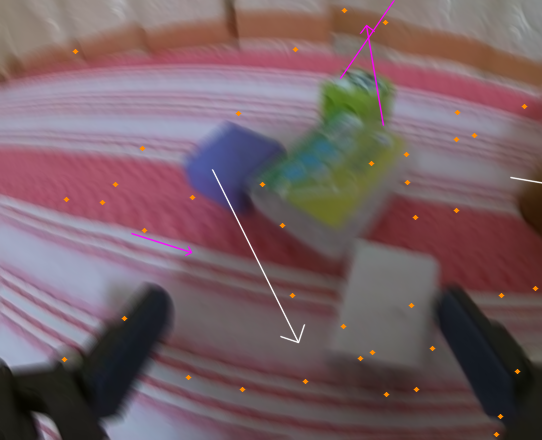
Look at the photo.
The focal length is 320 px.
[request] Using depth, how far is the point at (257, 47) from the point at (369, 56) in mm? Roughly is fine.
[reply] 111
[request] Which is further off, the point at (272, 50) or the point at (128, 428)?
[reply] point at (272, 50)
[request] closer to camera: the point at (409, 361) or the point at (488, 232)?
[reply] point at (409, 361)
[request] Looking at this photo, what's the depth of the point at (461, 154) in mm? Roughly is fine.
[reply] 182
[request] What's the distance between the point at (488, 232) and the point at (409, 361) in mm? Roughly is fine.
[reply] 97
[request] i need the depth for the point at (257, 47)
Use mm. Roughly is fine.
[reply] 272
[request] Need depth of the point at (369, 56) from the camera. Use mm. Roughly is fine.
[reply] 278
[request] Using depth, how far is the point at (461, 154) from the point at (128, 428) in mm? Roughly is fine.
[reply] 239
